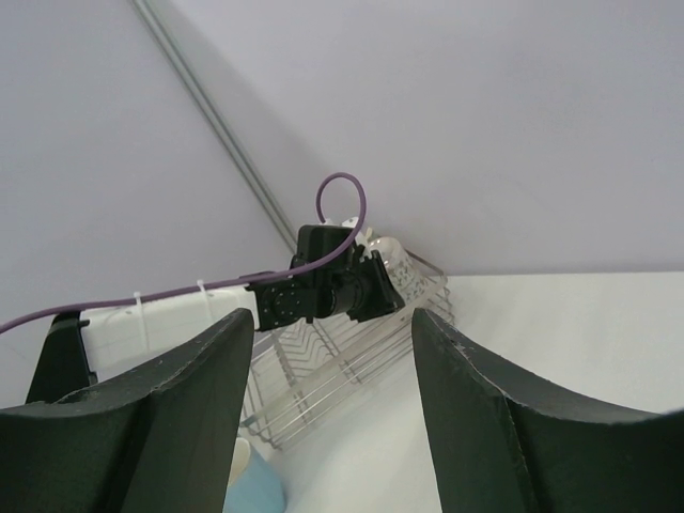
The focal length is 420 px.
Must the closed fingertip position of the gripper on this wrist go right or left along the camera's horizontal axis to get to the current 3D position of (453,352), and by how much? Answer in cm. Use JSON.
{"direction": "right", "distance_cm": 3.1}

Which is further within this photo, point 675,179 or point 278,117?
point 278,117

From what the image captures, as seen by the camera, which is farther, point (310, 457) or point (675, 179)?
point (310, 457)

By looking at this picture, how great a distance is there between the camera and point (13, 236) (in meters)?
0.696

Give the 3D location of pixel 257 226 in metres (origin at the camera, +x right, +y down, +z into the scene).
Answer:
(-0.210, -0.084, 1.038)

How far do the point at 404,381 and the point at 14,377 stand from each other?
2.118 feet

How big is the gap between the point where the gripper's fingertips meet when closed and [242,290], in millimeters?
348

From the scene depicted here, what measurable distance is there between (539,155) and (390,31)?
0.941 ft

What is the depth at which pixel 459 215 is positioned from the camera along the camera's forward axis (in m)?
0.758

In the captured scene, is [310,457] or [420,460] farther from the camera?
[310,457]

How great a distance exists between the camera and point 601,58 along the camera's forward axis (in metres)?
0.495

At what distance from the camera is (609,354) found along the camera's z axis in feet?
1.751

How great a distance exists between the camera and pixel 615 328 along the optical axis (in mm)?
562

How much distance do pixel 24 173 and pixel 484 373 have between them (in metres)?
0.865

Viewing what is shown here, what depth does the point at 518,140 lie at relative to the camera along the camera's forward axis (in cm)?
61.2

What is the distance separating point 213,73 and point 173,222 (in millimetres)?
332

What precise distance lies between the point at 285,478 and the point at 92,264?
0.522 m

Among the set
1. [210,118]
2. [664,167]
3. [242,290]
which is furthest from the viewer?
[210,118]

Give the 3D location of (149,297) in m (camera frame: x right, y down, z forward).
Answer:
(-0.208, 0.041, 0.450)

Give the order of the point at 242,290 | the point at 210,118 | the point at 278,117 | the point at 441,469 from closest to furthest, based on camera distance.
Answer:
the point at 441,469, the point at 242,290, the point at 278,117, the point at 210,118

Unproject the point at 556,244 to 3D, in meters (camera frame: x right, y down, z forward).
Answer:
(0.351, -0.026, 0.682)

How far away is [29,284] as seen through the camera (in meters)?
0.708

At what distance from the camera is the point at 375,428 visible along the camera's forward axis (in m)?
0.620

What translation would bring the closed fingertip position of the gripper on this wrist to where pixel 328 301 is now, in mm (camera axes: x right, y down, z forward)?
(-13, 32, 378)

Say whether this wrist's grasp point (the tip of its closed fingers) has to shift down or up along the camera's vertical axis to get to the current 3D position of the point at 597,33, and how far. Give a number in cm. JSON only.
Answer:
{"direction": "up", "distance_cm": 28.4}

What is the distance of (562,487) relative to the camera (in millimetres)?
57

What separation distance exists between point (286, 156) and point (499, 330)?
1.865ft
